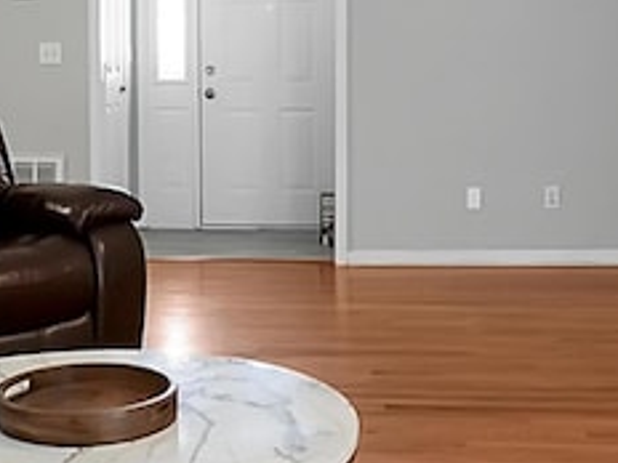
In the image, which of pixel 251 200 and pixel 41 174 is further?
pixel 251 200

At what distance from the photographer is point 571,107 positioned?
709 centimetres

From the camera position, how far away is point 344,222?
23.4 ft

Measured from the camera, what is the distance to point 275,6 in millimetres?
8542

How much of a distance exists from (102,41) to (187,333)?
2373 mm

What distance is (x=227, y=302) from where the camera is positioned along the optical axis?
6125mm

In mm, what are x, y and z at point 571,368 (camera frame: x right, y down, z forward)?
(907, 470, 4918)

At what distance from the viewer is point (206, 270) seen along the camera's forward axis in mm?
7010

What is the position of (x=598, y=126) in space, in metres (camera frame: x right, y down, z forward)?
(1.47, -0.54, 7.10)

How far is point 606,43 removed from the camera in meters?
7.06

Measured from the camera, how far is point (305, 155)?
8674 mm

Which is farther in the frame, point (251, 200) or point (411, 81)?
point (251, 200)

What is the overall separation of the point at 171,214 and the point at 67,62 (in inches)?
74.4

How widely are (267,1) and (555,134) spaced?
2288 millimetres

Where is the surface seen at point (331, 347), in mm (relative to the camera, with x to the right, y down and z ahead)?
(80, 430, 5203)

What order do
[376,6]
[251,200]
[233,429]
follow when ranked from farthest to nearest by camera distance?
[251,200] → [376,6] → [233,429]

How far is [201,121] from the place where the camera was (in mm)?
8649

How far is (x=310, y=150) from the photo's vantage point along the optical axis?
28.4ft

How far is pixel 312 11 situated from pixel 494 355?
156 inches

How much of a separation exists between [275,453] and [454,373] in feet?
8.49

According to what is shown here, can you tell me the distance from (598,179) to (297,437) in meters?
5.03

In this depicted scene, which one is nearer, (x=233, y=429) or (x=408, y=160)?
(x=233, y=429)

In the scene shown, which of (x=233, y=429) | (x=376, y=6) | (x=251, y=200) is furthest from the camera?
(x=251, y=200)
